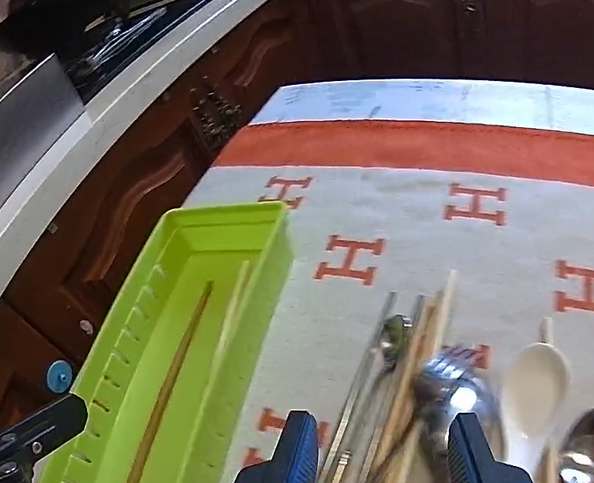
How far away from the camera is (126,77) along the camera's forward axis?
573 mm

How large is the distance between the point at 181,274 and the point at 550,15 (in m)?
0.808

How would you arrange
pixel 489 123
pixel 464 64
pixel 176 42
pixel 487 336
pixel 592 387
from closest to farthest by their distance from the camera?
pixel 592 387, pixel 487 336, pixel 489 123, pixel 176 42, pixel 464 64

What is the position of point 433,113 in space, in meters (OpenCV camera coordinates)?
(0.136, -0.136, 0.467)

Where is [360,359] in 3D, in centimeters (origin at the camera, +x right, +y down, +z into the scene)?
(4.0, 7.5, 29.3)

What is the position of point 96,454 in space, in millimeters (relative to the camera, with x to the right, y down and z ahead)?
(-153, 146, 298)

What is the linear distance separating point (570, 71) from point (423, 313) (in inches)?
31.01

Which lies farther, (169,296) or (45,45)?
(45,45)

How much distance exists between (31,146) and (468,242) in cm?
47.2

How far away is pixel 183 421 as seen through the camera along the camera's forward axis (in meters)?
0.302

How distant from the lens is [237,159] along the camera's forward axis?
50.9 centimetres

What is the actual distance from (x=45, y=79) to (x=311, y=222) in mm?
370

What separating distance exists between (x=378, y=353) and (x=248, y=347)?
0.280 feet

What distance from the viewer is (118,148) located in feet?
1.800

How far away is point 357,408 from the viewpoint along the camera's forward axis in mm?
270

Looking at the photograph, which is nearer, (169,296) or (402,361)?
(402,361)

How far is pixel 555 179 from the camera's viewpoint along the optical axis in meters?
0.348

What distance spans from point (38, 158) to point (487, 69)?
0.825 metres

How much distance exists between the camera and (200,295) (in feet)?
1.248

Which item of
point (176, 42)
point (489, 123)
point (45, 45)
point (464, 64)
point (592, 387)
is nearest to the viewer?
point (592, 387)

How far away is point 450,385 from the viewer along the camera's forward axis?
0.245 metres

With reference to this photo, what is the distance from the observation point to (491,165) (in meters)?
0.381

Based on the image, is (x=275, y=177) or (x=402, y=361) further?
(x=275, y=177)
